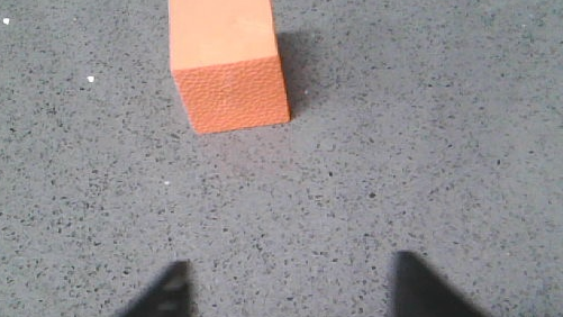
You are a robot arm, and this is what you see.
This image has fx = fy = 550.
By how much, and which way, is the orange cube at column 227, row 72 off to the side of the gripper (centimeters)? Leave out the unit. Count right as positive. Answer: -3.8
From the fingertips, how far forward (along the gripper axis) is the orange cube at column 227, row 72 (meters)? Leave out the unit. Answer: 0.195
